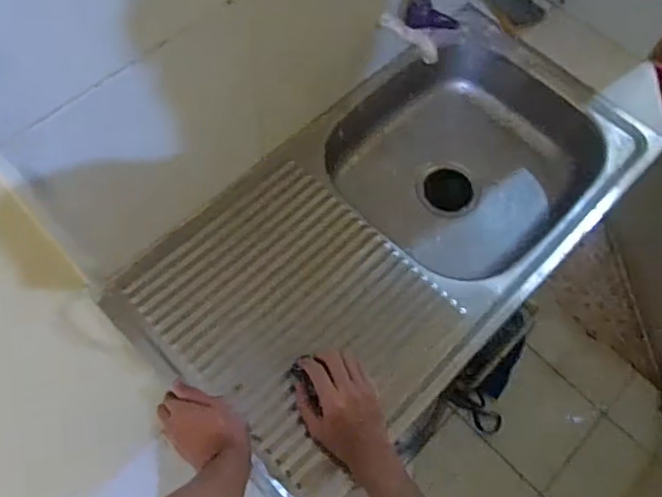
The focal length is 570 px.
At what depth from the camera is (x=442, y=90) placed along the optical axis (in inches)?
38.18

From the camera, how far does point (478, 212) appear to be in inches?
37.36

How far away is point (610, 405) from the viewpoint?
1.54 metres

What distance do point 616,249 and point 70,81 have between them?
1655mm

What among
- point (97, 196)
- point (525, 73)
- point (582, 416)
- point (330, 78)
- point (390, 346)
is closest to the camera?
point (97, 196)

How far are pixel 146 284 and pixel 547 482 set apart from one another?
124.0 cm

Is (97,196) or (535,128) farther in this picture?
(535,128)

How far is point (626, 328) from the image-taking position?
1.70 metres

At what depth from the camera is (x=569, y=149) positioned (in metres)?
0.92

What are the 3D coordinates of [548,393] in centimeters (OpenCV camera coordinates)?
(59.0, 39.5, 155.2)

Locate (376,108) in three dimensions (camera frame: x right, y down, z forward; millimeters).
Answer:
(77, -237, 968)

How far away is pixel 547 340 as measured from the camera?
1615 mm

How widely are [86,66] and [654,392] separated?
1.61 meters

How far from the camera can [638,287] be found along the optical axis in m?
1.68

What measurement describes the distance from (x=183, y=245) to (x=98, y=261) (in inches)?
4.74

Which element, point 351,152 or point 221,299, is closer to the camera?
point 221,299

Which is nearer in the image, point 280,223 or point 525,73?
point 280,223

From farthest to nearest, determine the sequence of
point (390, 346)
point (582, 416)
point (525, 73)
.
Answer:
1. point (582, 416)
2. point (525, 73)
3. point (390, 346)

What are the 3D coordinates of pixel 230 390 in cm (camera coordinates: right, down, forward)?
(-12.4, 17.6, 69.4)

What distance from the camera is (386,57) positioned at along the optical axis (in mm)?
896

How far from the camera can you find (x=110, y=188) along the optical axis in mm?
614

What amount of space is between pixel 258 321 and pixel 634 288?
4.496ft

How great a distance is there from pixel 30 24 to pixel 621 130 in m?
0.83
